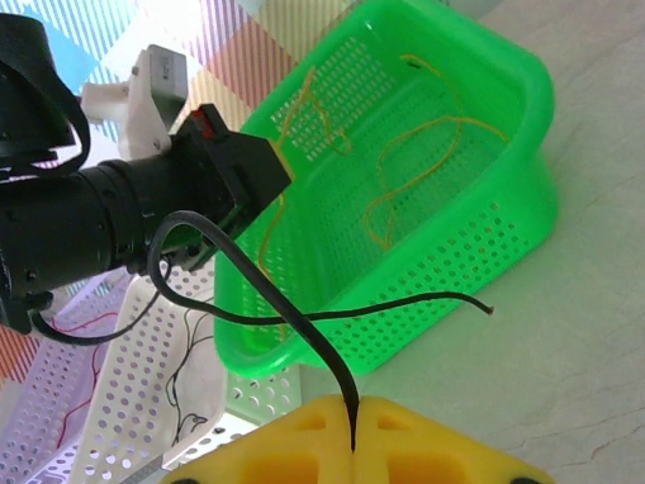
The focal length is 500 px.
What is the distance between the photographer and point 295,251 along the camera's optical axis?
1.552 ft

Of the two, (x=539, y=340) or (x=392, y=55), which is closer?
(x=539, y=340)

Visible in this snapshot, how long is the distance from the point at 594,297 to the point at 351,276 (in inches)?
8.12

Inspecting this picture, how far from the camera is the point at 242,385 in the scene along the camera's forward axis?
345 mm

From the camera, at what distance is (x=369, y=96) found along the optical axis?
566 mm

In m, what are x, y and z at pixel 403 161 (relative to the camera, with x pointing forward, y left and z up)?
(0.474, -0.078, 0.077)

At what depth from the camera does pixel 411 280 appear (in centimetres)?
28.3

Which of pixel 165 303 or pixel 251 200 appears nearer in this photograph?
pixel 251 200

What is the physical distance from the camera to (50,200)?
238 mm

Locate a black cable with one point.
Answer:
[252, 265]

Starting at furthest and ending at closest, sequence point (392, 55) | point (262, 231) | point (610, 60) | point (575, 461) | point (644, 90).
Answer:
point (392, 55) > point (262, 231) > point (610, 60) > point (644, 90) > point (575, 461)

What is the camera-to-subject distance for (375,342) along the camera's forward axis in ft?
1.093

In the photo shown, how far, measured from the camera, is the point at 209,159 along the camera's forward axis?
28.1cm

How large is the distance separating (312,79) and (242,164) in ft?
0.975

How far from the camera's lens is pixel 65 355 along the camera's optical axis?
0.784 meters

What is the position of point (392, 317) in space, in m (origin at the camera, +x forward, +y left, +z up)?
(0.316, -0.045, -0.048)

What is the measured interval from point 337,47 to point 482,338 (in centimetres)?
36.7

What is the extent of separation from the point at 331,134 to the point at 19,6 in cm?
37.3
